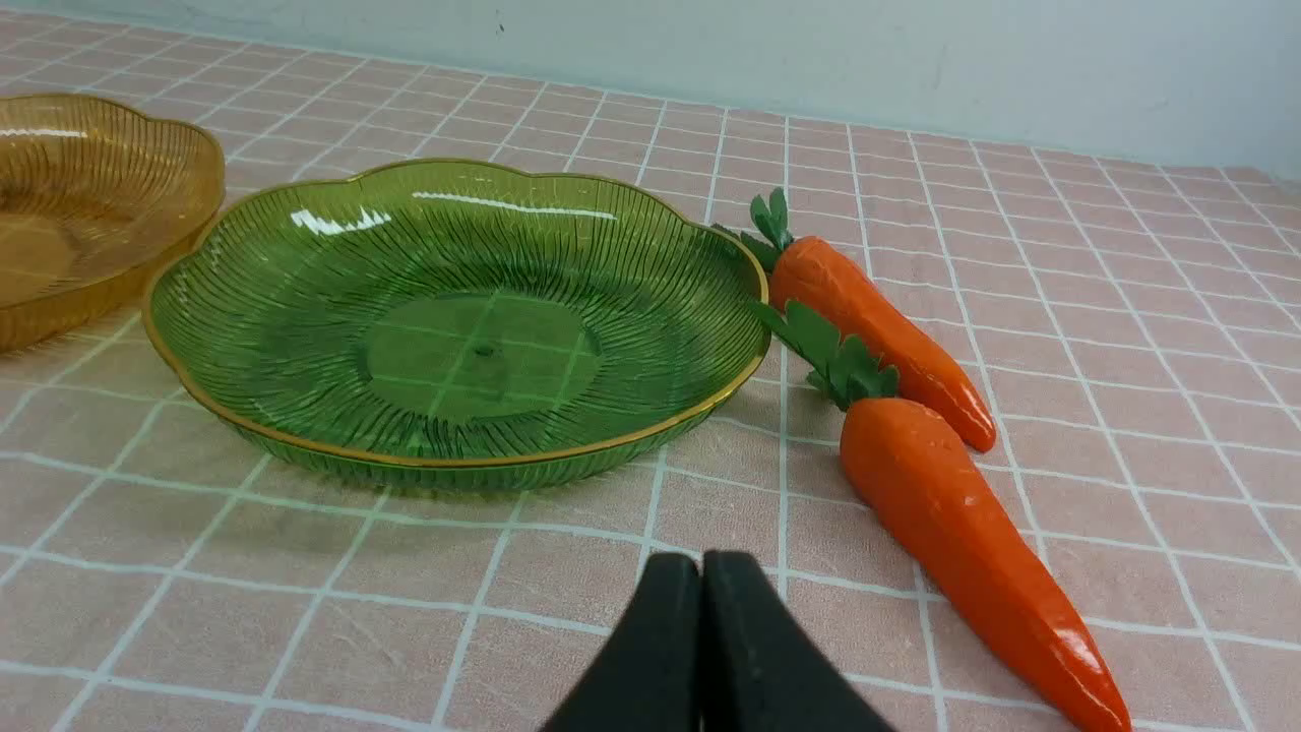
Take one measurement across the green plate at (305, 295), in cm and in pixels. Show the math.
Physical size ≈ 23.2 cm
Opposite edges: (146, 325), (763, 325)
Apparent size = 763 - 146 = 617 px
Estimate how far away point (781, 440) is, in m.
0.38
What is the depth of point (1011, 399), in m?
0.43
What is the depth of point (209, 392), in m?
0.33
